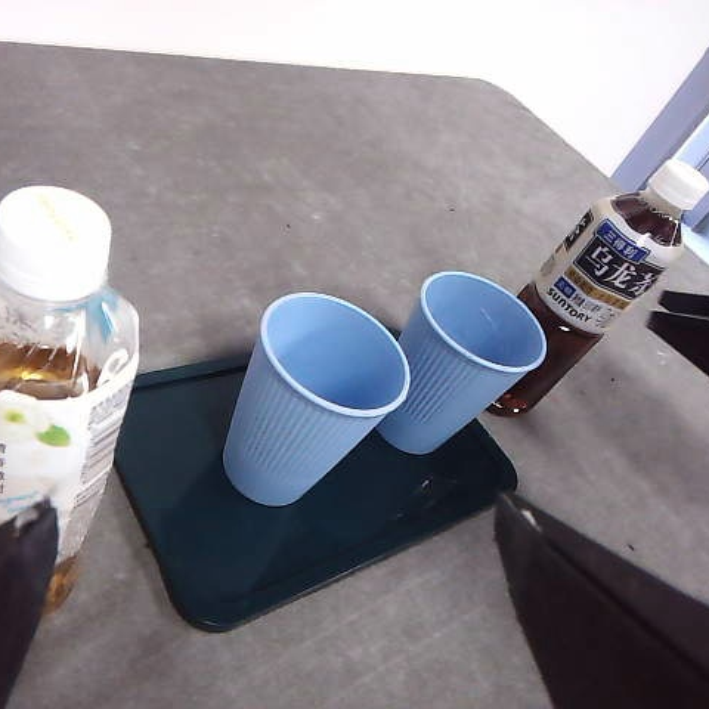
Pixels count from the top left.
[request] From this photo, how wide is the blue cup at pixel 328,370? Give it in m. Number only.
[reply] 0.074
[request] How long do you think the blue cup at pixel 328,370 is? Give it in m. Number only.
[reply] 0.119
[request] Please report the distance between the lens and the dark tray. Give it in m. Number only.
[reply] 0.367
